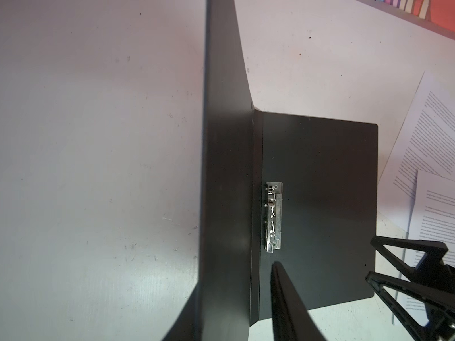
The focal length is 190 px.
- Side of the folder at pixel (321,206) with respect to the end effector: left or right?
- For the folder at pixel (321,206), it's right.
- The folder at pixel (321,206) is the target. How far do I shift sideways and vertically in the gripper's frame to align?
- It's 0.142m right and 0.114m down in the gripper's frame.
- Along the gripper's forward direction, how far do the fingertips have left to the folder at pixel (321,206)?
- 0.200m or so.
